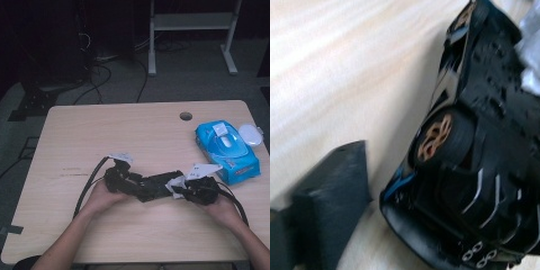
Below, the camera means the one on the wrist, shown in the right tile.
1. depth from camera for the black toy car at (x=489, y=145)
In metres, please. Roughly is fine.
0.08 metres
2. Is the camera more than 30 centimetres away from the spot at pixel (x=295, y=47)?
no
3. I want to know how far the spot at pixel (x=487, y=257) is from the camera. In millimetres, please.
76 millimetres
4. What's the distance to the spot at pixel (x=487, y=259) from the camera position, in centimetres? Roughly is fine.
8 centimetres
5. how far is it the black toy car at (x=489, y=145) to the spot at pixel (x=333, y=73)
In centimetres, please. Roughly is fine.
9 centimetres
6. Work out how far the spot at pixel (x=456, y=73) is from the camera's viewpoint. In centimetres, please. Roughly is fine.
10 centimetres
